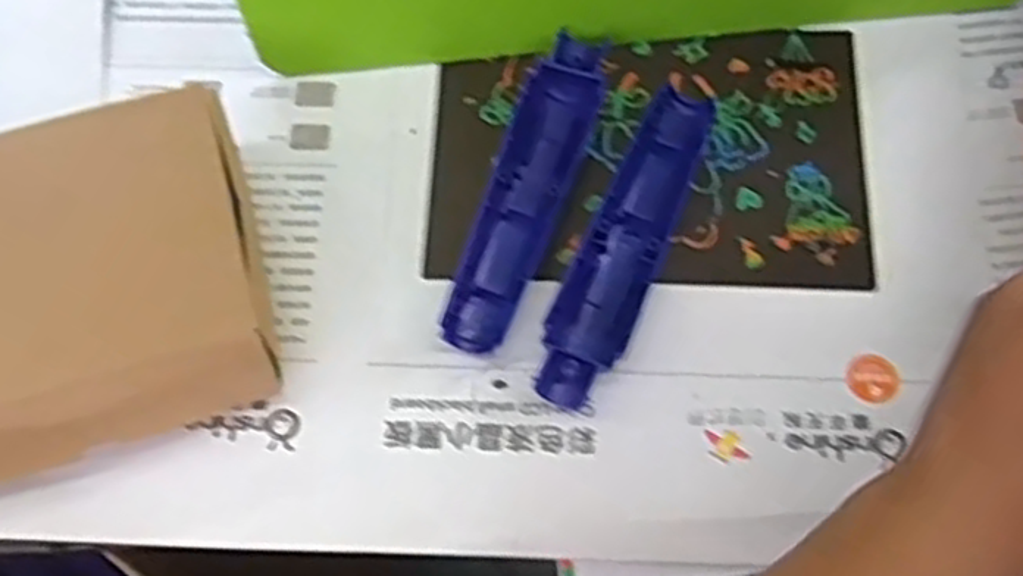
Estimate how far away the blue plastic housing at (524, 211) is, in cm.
49.2
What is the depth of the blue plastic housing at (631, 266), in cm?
48.0
